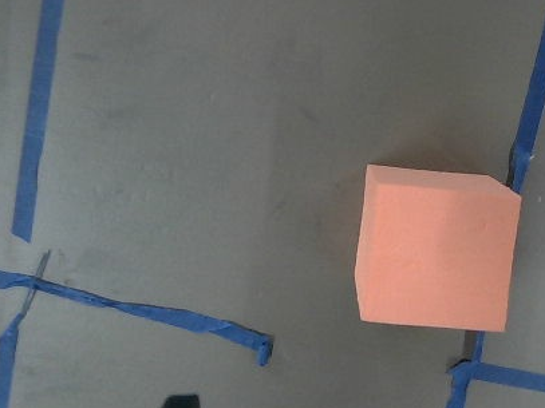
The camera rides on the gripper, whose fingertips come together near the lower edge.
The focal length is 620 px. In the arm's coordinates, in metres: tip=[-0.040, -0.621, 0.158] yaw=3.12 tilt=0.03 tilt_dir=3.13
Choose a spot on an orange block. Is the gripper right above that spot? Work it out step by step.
Orange block: at (434, 261)
Spot straight below the gripper: (362, 290)
Gap right in the image ≈ 0.030 m
Gap up in the image ≈ 0.013 m
Image right, in the arm's axes = (cos(yaw), sin(yaw)) = (cos(3.12), sin(3.12)) = (-1.000, 0.022)
Image up, in the arm's axes = (-sin(yaw), cos(yaw)) = (-0.022, -1.000)
Move = gap right × image right + gap up × image up = 0.030 × (-1.000, 0.022) + 0.013 × (-0.022, -1.000) = (-0.030, -0.012) m
New position = tip + move = (-0.040, -0.621) + (-0.030, -0.012) = (-0.070, -0.633) m
Distance to move = √((-0.030)² + (-0.012)²) = 0.032 m
Lined up (within 0.02 m)? 0.032 ≥ 0.02, so no
